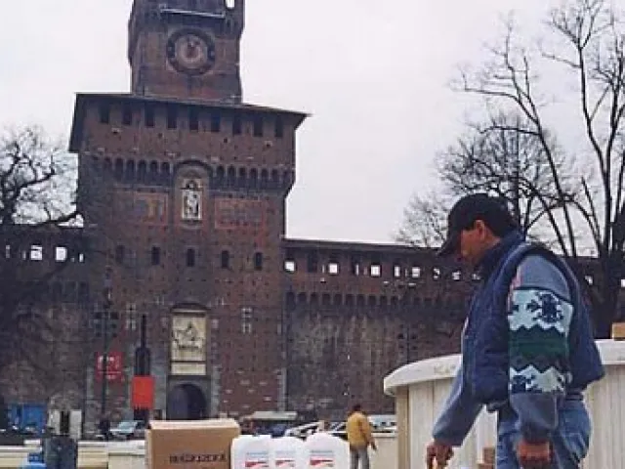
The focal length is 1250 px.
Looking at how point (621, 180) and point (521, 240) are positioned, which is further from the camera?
point (621, 180)

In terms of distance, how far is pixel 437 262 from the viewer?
35.7 metres

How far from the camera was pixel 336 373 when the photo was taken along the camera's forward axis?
52166 mm

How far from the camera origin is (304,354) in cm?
5184

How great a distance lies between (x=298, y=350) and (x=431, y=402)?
41.6 meters

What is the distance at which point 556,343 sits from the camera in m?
3.27

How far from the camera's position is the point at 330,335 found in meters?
52.6

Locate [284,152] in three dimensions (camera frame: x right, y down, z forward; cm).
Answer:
(-119, -350, 5340)

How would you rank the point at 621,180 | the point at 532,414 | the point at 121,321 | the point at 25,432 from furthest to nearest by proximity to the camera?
the point at 121,321
the point at 25,432
the point at 621,180
the point at 532,414

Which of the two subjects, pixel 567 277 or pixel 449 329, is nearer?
pixel 567 277

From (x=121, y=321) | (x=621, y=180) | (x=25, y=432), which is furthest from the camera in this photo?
(x=121, y=321)

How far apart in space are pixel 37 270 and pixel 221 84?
13.7 metres

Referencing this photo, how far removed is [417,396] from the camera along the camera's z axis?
10765mm

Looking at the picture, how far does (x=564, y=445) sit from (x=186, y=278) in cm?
4771

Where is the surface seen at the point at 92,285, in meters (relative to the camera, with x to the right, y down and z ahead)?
(-8.80, 2.05, 49.68)

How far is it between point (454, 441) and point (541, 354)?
77 cm

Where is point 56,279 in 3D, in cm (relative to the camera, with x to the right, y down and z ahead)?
(-1011, 179, 4905)

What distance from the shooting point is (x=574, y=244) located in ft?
88.3

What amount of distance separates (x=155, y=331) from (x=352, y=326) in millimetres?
8673

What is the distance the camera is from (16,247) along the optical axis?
38024 millimetres

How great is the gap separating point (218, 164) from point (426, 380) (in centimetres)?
4202

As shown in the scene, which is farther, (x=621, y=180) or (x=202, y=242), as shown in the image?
(x=202, y=242)

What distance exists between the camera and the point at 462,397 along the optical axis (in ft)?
12.5
